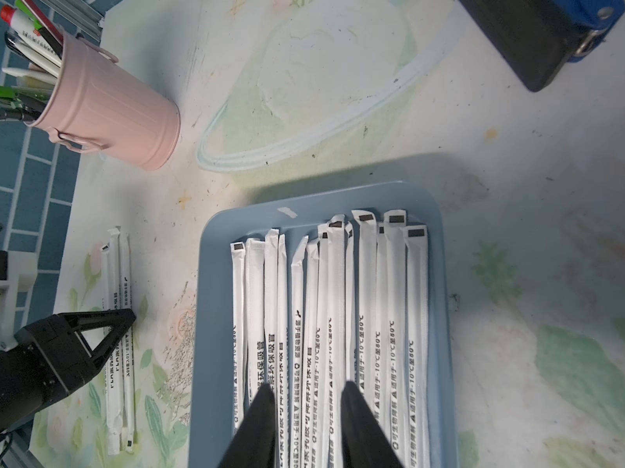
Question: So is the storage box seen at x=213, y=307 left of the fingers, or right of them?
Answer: Left.

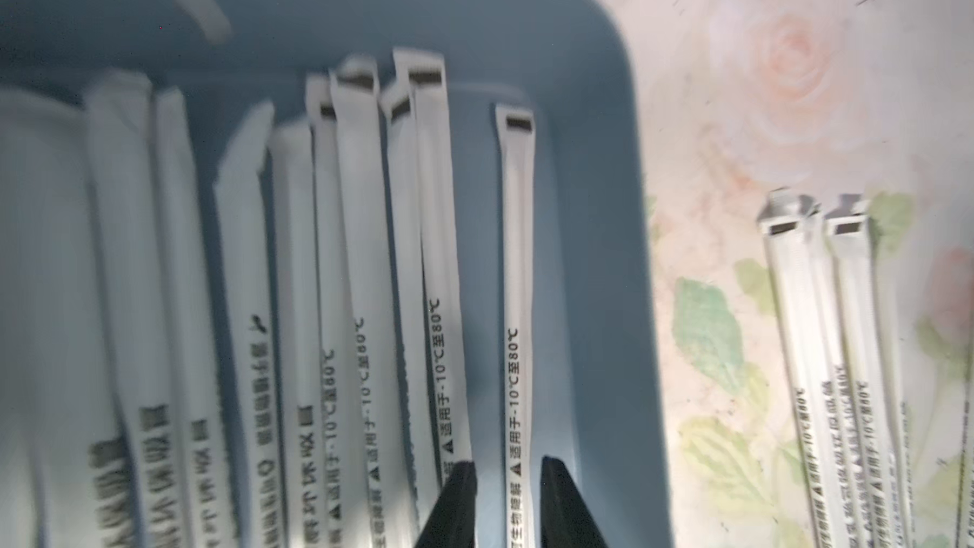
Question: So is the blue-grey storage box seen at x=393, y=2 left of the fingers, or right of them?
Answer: Left.

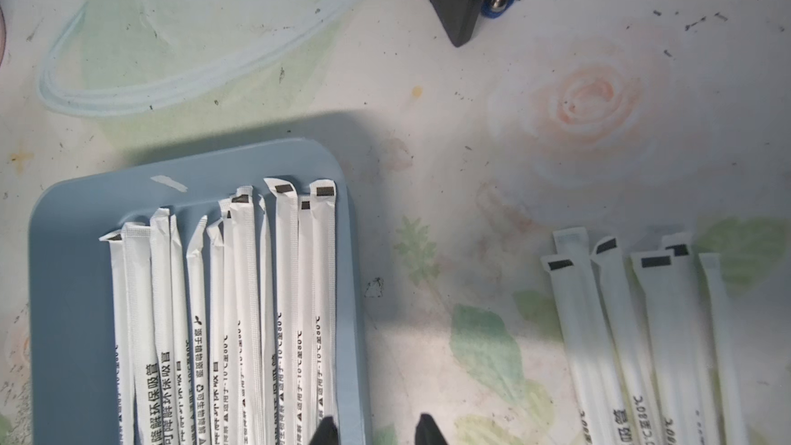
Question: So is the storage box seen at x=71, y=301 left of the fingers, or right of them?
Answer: Left.

